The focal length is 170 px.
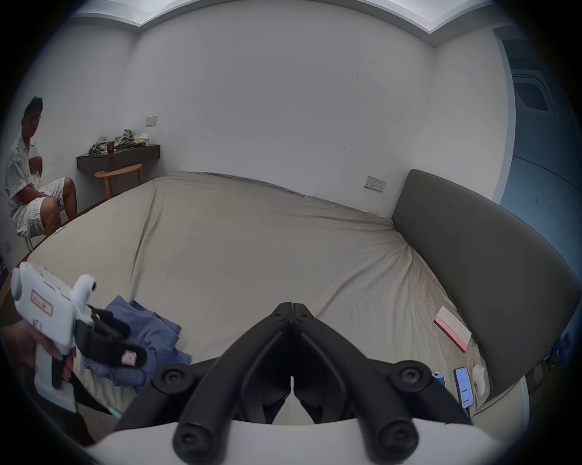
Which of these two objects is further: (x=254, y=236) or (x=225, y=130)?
(x=225, y=130)

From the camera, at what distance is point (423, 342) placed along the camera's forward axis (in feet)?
1.213

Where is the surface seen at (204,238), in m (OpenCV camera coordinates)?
(-0.328, 0.020, 0.606)

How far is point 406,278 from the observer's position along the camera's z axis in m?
0.657

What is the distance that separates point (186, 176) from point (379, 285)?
1503mm

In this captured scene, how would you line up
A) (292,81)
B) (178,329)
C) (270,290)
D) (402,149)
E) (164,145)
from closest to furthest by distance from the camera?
1. (178,329)
2. (270,290)
3. (292,81)
4. (402,149)
5. (164,145)

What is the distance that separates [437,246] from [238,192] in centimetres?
129.0

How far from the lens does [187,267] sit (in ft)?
1.514

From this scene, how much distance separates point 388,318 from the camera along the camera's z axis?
1.483 feet

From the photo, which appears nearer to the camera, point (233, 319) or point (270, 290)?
point (233, 319)

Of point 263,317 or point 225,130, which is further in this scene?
point 225,130

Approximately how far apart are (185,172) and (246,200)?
0.826 m

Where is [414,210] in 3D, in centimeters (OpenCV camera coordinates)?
(89.6, -16.1, 103.5)

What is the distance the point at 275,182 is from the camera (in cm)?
135.7

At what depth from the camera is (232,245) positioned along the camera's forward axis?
0.614m

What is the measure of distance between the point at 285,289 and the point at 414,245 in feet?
3.211

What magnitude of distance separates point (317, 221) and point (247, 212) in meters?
0.384

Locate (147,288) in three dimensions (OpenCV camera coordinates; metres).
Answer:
(-0.391, 0.150, 0.348)

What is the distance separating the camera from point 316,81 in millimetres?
945

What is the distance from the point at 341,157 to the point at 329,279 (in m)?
1.018

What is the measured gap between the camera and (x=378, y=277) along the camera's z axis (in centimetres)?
62.8

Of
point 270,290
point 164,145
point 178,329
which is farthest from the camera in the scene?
point 164,145

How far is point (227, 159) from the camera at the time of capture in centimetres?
129.0
